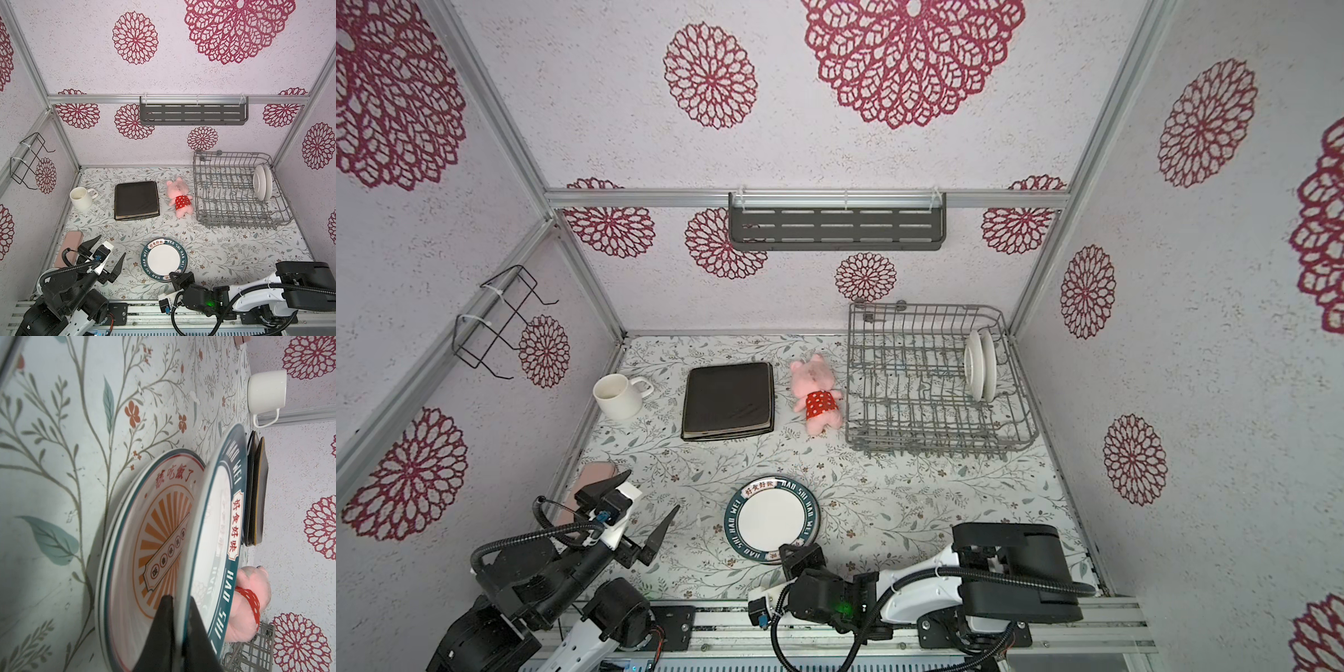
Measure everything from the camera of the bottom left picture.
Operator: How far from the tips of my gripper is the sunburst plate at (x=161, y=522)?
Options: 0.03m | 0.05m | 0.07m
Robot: 0.07m
